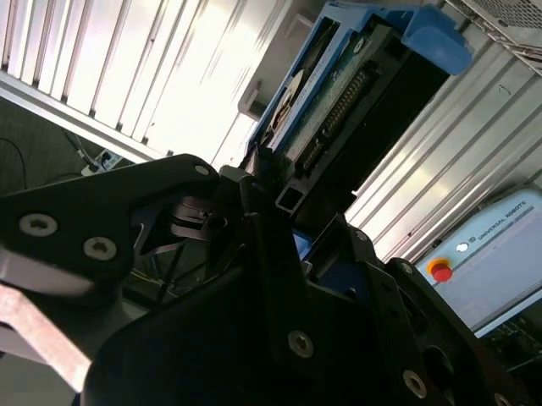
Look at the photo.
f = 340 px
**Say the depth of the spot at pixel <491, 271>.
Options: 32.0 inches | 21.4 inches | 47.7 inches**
21.4 inches

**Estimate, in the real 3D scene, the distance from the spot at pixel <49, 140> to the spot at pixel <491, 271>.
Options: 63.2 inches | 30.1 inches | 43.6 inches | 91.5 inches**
63.2 inches

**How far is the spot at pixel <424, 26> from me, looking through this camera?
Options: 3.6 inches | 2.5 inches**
3.6 inches

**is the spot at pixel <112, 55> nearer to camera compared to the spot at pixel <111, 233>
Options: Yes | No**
No

